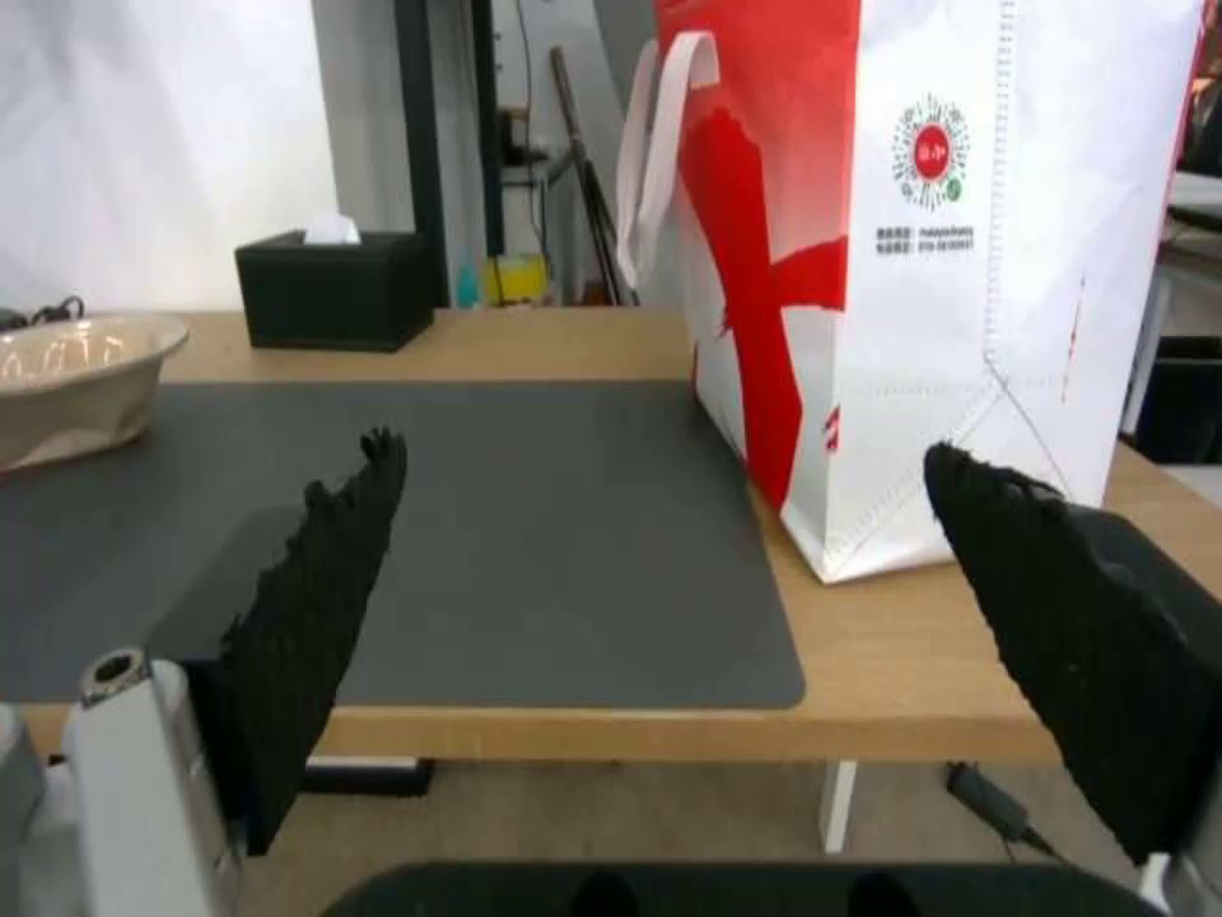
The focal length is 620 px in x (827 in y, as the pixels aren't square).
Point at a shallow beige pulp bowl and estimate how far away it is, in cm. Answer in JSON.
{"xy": [78, 380], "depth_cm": 48.7}
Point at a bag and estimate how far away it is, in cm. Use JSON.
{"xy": [918, 195], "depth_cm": 34.3}
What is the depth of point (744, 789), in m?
1.267
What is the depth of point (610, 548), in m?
0.445
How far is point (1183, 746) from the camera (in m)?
0.075
